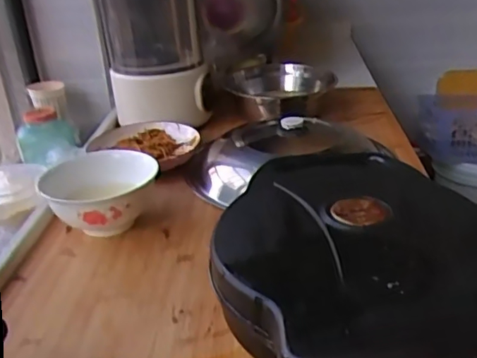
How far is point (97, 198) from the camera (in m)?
0.702
